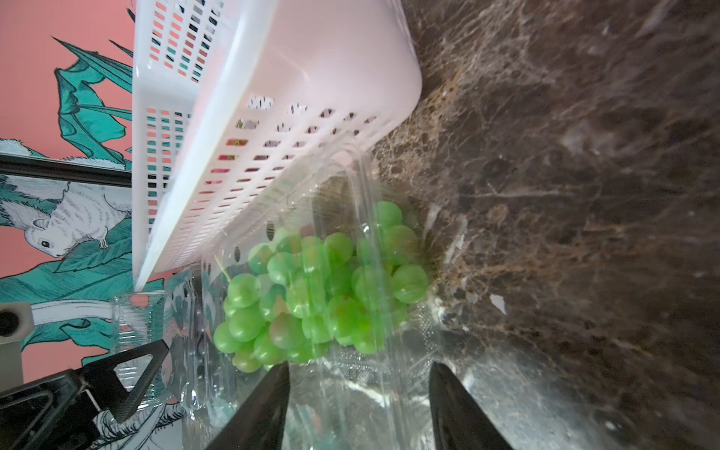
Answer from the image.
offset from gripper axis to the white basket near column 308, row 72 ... left by 1.6 cm; up by 9.4 cm
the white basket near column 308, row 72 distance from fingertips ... 9.9 cm
